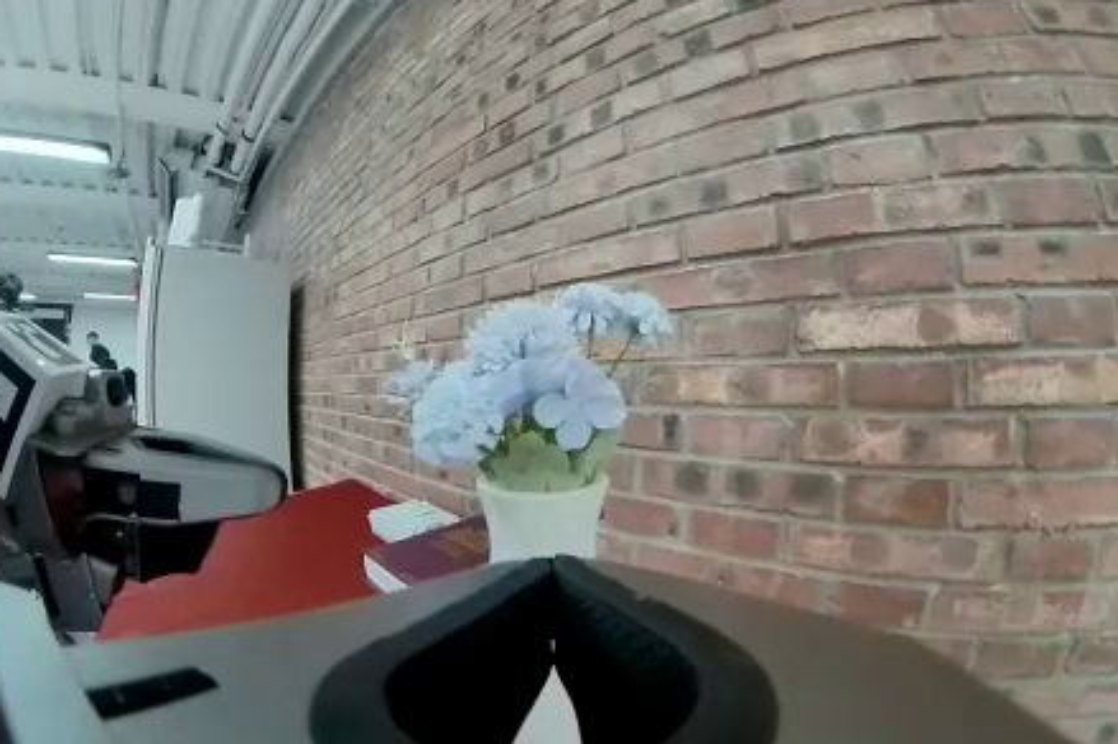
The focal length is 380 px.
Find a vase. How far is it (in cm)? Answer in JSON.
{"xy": [530, 526], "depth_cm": 19.8}
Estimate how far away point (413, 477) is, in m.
0.83
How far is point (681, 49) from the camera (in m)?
0.43
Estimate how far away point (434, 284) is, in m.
0.77
